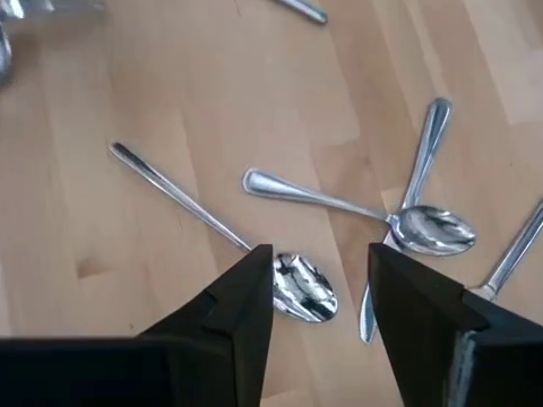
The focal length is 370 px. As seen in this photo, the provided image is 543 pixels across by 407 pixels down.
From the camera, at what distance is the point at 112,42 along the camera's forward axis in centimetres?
29.4

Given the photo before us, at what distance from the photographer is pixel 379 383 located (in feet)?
0.879

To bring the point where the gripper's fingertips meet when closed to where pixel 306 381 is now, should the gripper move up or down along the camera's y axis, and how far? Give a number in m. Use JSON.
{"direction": "down", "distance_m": 0.110}

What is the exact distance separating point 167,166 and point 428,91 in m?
0.231

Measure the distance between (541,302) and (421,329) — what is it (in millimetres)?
299

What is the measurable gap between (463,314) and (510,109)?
336 millimetres

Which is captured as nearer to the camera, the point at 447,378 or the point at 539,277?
the point at 447,378

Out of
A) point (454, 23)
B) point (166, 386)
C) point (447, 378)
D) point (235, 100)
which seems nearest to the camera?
point (166, 386)

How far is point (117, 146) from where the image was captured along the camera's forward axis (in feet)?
0.911

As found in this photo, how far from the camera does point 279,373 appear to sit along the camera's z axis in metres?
0.262

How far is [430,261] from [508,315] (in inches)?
9.58

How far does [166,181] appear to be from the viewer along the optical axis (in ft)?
0.910

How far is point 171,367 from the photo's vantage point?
3.6cm

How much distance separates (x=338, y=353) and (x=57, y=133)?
264 millimetres

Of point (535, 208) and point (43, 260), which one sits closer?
point (43, 260)

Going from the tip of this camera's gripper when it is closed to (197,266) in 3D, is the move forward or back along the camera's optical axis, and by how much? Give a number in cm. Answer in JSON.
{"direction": "forward", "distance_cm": 16.1}

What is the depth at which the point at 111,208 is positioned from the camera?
0.888 ft

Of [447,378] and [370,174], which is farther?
[370,174]

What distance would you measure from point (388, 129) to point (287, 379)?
21.2 cm

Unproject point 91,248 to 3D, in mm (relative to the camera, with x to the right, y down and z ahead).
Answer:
(-127, 31, 264)

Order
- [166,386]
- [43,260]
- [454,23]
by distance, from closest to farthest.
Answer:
1. [166,386]
2. [43,260]
3. [454,23]

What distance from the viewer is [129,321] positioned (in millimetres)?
258

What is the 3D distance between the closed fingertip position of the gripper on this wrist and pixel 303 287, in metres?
0.150

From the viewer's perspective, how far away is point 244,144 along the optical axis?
29.1cm

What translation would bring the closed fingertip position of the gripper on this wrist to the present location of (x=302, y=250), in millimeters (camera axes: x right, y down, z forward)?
(9, 18, 171)

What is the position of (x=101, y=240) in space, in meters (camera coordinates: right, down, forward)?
(-0.121, 0.026, 0.266)

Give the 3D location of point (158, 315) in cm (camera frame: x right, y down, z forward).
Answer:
(-7.9, 7.9, 26.1)
